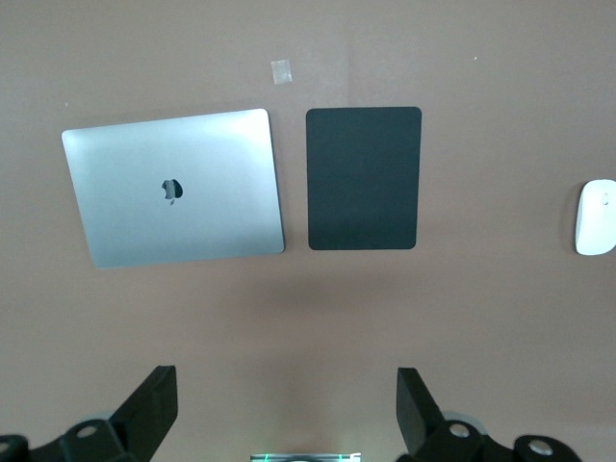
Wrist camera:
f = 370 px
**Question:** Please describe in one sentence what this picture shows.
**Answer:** The picture shows a closed silver laptop, a dark rectangular pad and a white computer mouse laid out in front of a pair of black gripper fingers.

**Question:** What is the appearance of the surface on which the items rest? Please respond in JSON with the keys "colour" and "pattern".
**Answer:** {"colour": "beige-brown", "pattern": "plain"}

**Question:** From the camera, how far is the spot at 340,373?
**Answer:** 62.5 cm

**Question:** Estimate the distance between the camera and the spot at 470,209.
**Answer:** 55.3 cm

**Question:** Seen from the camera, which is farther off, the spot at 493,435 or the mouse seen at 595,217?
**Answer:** the spot at 493,435

